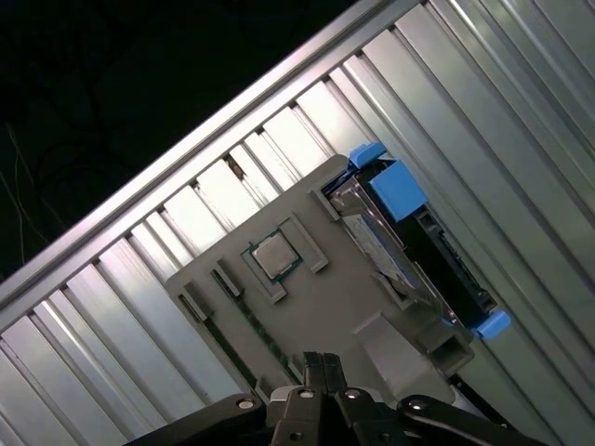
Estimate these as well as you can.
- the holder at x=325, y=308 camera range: 34 centimeters.
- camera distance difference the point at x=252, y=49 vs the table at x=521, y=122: 81 centimeters.
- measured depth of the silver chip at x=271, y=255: 33 centimeters.
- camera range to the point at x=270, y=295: 33 centimeters.
